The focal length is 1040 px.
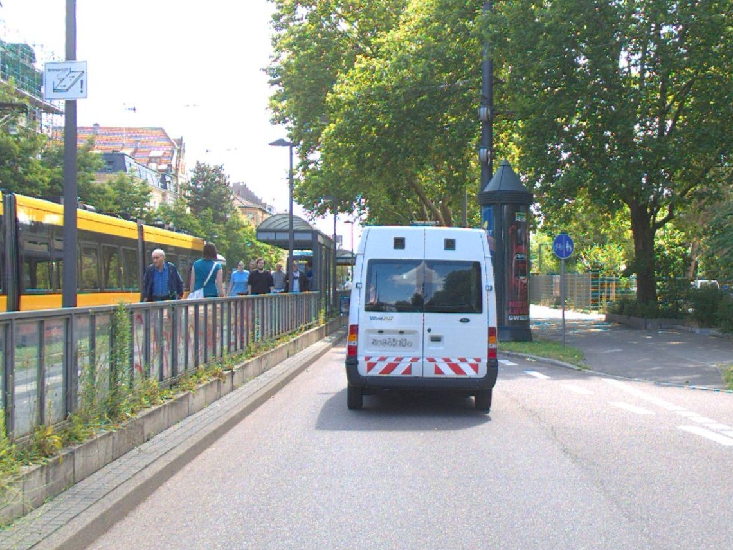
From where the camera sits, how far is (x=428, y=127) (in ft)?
128

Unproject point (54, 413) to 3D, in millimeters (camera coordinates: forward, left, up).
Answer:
(7465, 2168, -927)

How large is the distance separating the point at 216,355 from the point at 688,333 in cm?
2245

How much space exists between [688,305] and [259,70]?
2207cm

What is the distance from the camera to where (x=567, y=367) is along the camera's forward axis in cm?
2190

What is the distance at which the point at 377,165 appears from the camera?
1633 inches

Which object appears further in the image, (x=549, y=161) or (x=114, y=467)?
(x=549, y=161)

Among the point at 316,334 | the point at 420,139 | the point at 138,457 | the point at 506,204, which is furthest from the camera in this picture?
the point at 420,139

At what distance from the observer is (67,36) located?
8503mm

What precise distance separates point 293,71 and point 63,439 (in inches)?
1641

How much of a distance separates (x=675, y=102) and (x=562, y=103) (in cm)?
547

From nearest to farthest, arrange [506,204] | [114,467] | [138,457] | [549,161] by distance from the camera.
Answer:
[114,467] → [138,457] → [506,204] → [549,161]

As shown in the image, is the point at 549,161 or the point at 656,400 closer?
the point at 656,400

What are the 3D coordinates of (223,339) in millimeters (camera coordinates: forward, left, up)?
(14531, 1957, -854)

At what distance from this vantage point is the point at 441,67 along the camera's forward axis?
39717 mm

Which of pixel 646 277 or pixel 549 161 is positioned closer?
pixel 549 161

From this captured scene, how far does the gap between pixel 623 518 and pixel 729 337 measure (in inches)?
928

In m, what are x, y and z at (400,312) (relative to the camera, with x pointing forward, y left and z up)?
(12.68, -0.42, -0.44)

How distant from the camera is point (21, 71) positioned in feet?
245

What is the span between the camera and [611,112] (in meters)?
32.6

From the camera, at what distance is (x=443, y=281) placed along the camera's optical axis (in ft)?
49.8

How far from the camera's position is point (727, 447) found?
34.2 feet

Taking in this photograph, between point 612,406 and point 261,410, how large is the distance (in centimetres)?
499
